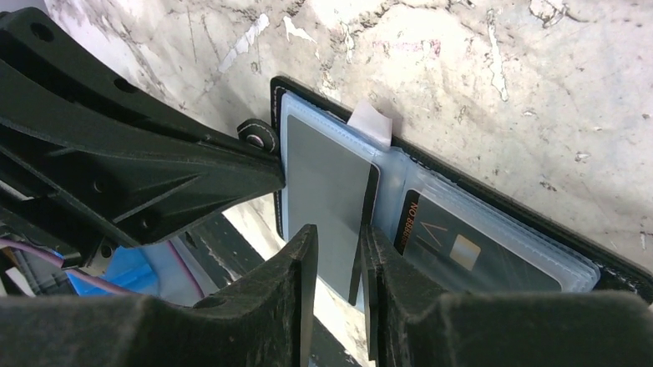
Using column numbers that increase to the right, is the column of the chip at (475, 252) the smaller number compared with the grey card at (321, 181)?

no

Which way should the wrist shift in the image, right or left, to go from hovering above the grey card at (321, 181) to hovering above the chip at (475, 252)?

right

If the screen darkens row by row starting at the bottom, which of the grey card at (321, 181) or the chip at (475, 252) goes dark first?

the chip

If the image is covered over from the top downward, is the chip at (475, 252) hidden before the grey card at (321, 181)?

no

